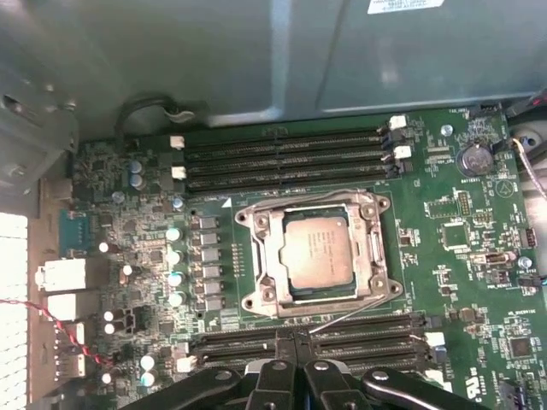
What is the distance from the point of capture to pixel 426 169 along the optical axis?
9.01 inches

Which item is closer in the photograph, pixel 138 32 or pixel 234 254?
pixel 138 32

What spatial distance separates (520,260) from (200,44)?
23.2 cm

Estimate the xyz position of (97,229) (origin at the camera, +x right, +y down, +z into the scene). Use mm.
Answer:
(-117, 13, 223)

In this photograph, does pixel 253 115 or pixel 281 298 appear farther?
pixel 253 115

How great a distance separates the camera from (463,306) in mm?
215

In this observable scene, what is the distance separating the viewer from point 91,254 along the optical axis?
219 millimetres

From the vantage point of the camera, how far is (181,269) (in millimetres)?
219

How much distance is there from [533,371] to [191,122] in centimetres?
27.1

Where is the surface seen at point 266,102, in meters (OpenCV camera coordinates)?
(-0.005, -0.067, 0.212)

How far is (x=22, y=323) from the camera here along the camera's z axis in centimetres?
17.7

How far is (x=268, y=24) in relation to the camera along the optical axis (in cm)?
14.1

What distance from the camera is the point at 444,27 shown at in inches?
5.95

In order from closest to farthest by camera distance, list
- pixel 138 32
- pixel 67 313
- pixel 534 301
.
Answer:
pixel 138 32, pixel 67 313, pixel 534 301

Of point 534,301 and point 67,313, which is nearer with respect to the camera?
point 67,313

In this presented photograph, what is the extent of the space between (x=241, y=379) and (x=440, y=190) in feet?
0.608

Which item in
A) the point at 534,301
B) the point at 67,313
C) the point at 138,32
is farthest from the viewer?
the point at 534,301

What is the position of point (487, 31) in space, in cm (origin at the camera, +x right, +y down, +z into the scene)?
(10.0, -8.3, 15.7)

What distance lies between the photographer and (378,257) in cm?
21.4

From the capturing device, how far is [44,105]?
0.542 ft

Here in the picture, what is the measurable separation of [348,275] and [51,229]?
0.184 m

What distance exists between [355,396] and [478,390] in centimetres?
17.2

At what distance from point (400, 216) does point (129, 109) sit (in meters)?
0.180
